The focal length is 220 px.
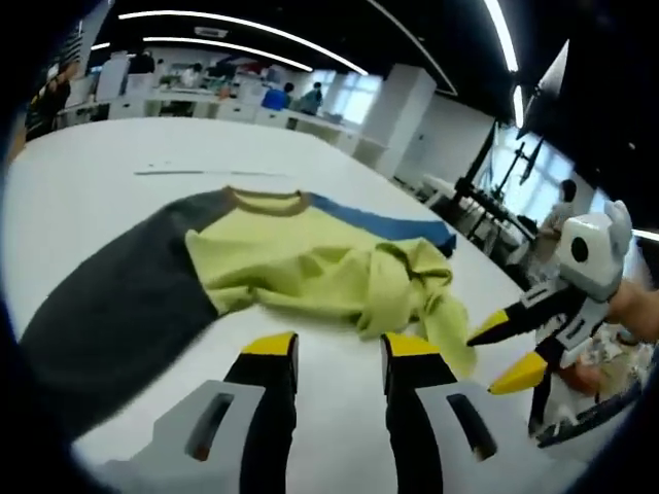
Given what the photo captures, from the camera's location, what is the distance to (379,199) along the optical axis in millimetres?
510

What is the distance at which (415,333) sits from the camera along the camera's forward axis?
194 millimetres

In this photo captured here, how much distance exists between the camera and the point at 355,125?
14.018ft

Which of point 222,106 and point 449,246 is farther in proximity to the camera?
point 222,106

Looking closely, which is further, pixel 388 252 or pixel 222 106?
pixel 222 106

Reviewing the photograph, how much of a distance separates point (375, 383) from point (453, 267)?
0.981 ft

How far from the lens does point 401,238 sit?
34.3 centimetres

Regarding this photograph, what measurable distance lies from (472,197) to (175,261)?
2.853 ft

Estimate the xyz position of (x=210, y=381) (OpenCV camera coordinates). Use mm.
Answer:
(-48, 52, 60)

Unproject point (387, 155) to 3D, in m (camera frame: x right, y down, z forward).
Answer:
(0.938, -1.683, 3.846)

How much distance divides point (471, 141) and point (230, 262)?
468.6 cm

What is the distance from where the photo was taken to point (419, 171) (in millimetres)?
4241

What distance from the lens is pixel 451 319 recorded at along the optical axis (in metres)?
0.193

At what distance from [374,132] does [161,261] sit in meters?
4.325

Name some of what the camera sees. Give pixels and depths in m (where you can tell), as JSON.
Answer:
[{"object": "shirt", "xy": [309, 268], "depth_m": 0.187}, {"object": "dark grey sleeve", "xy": [114, 309]}, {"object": "brown collar", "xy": [263, 198], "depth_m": 0.295}, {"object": "blue sleeve", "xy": [391, 221], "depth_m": 0.384}]

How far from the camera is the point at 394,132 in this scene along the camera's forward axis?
11.662 feet

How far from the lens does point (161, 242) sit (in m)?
0.155

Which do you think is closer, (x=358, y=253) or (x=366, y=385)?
(x=366, y=385)
